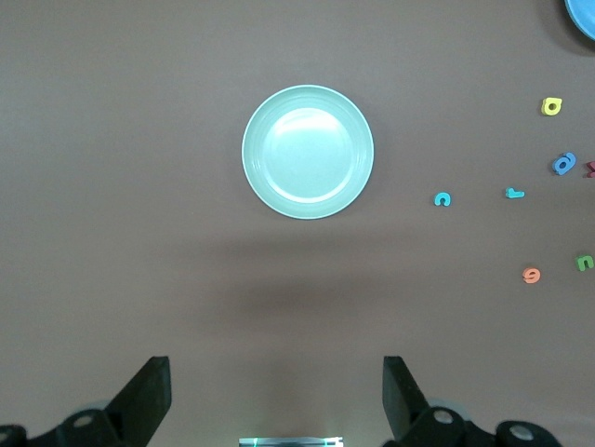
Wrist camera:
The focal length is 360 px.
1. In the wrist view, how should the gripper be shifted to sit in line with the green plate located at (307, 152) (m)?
right by 0.020 metres, up by 0.143 metres
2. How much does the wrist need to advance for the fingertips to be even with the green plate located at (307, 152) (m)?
0.407 metres
